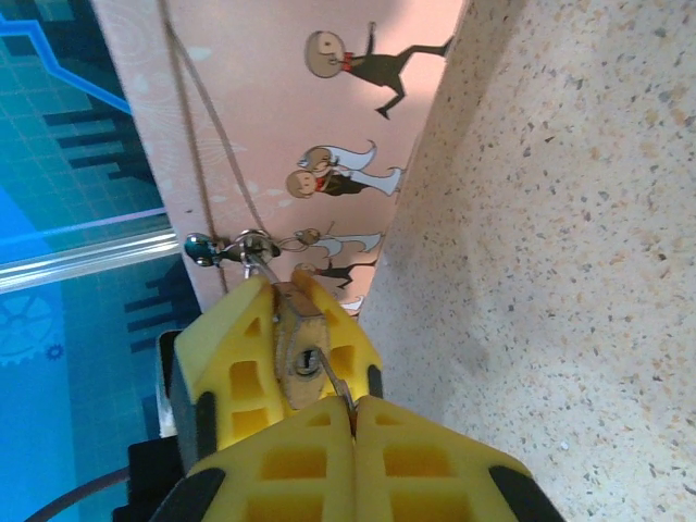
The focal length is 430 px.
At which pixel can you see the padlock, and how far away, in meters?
(296, 346), 0.116 meters

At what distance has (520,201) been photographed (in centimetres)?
17.2

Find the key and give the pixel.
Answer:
(342,387)

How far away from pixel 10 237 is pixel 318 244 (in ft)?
2.76

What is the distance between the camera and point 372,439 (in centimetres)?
7.2

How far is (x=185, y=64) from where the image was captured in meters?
0.10

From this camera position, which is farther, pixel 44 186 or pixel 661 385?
pixel 44 186

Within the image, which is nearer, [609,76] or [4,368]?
[609,76]

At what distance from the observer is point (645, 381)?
138 mm

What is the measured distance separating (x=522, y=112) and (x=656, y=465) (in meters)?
0.13

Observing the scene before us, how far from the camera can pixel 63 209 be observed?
756mm

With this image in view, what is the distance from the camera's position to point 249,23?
0.324ft

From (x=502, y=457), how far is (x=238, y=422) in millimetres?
77

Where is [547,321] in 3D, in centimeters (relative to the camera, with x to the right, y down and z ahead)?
(8.1, 2.3, 17.4)

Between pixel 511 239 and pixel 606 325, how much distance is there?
5.2 centimetres

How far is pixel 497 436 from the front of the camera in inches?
9.13

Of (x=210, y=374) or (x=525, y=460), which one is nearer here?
(x=210, y=374)

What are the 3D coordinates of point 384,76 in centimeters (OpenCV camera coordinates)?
(0.9, -5.1, 11.5)

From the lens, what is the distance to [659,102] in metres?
0.11
